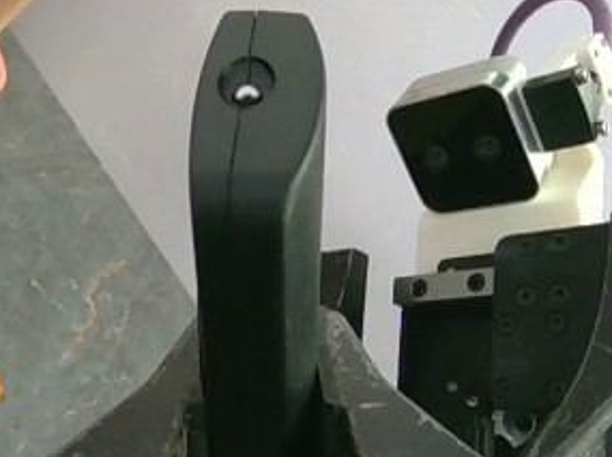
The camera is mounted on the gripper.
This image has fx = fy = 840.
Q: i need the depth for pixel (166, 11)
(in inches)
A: About 33.9 inches.
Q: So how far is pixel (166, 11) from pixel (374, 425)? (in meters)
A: About 0.814 meters apart.
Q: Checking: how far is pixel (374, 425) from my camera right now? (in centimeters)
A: 10.0 centimeters or so.
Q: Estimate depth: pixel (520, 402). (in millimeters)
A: Approximately 228 millimeters.
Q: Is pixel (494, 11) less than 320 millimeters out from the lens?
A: No
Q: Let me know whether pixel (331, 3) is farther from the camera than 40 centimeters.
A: Yes
